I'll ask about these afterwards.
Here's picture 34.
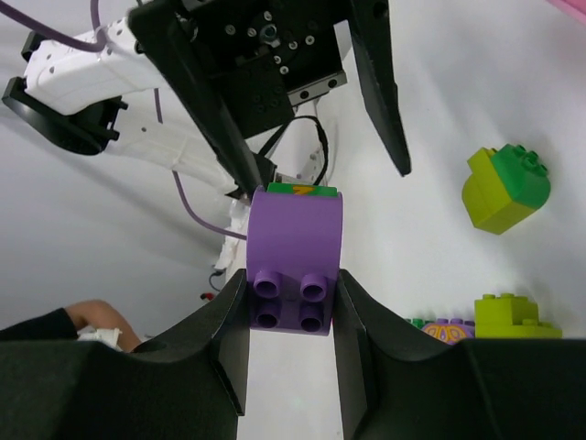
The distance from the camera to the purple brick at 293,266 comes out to 0.12 m.
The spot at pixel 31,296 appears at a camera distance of 1.53 m.
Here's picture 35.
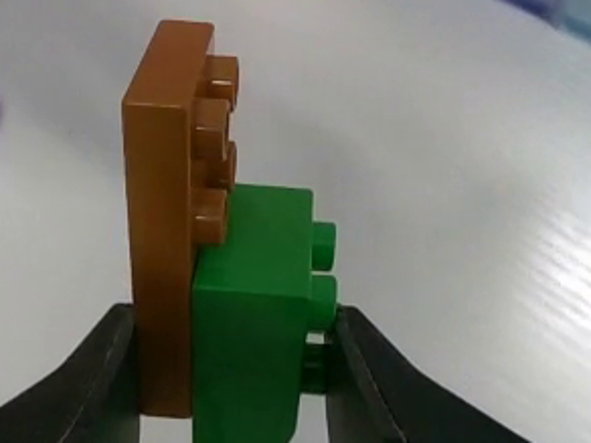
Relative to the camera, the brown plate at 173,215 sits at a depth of 0.12 m.
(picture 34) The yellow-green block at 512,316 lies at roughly 0.26 m from the camera.
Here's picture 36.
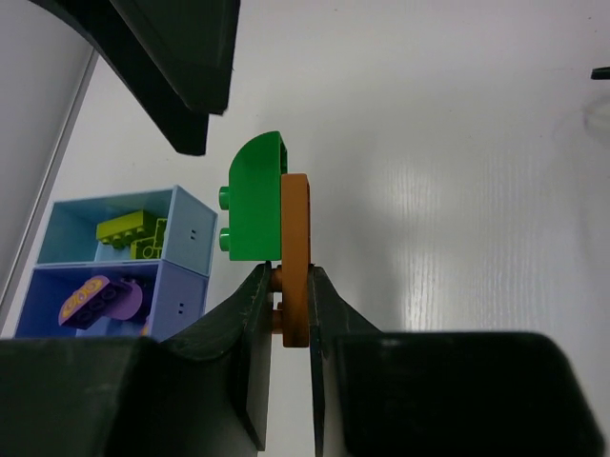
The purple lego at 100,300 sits 0.36 m from the camera.
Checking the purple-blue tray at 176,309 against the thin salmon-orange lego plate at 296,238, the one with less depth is the thin salmon-orange lego plate.
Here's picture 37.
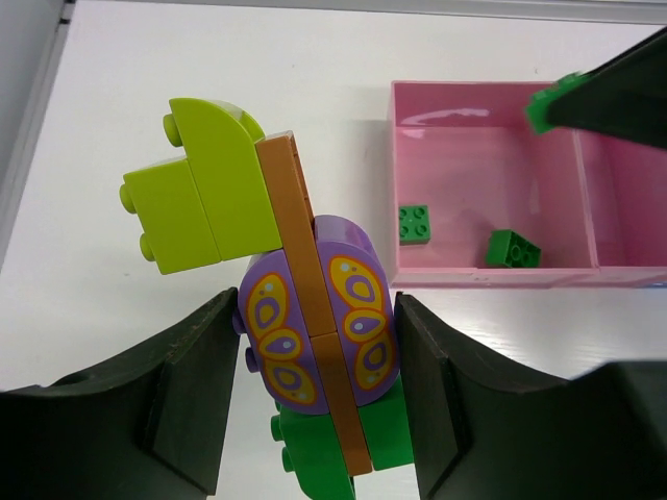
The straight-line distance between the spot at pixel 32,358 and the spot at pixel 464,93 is 0.45 m.
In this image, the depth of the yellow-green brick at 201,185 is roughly 0.12 m.
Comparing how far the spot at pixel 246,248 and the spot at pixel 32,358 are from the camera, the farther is the spot at pixel 32,358.
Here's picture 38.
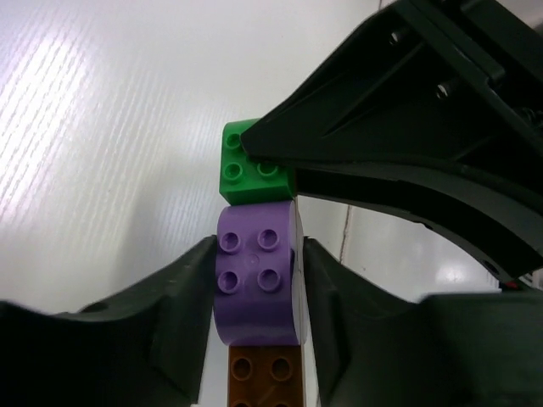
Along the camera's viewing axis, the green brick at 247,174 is 0.15 m out.
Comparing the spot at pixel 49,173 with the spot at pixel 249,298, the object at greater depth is the spot at pixel 49,173.
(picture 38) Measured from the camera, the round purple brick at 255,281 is 0.13 m away.
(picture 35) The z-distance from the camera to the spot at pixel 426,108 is 0.30 m.
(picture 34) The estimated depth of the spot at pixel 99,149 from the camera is 0.47 m.
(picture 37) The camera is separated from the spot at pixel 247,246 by 0.12 m.
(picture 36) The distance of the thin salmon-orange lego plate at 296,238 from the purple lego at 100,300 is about 0.31 m.
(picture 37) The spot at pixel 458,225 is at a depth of 0.38 m.
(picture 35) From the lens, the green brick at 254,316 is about 0.13 m away.
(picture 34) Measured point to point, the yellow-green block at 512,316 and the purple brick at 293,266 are 0.21 m apart.
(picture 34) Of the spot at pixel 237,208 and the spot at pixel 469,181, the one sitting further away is the spot at pixel 237,208.
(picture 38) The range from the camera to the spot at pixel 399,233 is 0.49 m.
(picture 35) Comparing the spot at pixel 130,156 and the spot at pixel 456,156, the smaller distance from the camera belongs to the spot at pixel 130,156.
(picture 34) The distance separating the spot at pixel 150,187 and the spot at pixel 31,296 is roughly 0.85 m.
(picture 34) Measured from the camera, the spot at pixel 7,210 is 1.17 m away.
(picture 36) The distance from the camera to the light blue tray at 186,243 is 0.36 m.
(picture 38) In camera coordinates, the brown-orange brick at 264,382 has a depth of 0.13 m.
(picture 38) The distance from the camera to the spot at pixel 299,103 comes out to 0.14 m.
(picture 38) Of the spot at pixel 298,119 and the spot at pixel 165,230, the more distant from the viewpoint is the spot at pixel 165,230.
